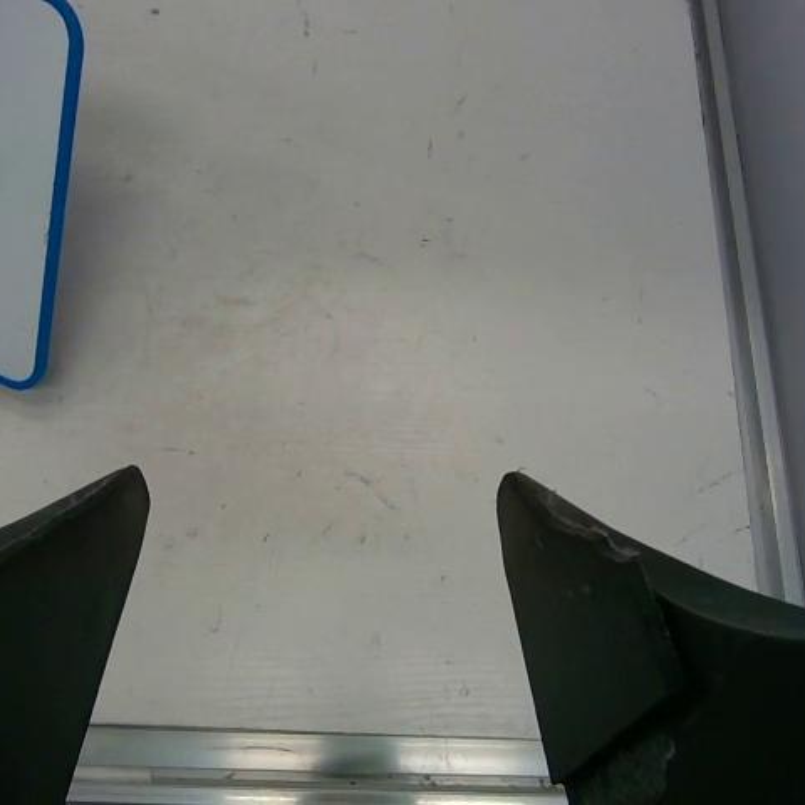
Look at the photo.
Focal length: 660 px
How much approach distance remains between the fingertips and the metal strip near 743,336? In cm, please. Just the number.
22.2
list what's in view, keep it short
White scuffed surface, metal edging, blue-rimmed white object, dark gripper fingers
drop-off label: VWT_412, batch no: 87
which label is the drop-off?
VWT_412
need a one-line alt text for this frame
Two dark gripper fingers over a scuffed white surface with metal edging and part of a blue-rimmed white object.
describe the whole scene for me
The camera looks down at a white surface covered in small scuffs and marks, with metal edging along the right side and the bottom. Two dark gripper fingers reach in from the lower corners with nothing between them. A white object with a blue rim and rounded corners is partly visible at the upper left.
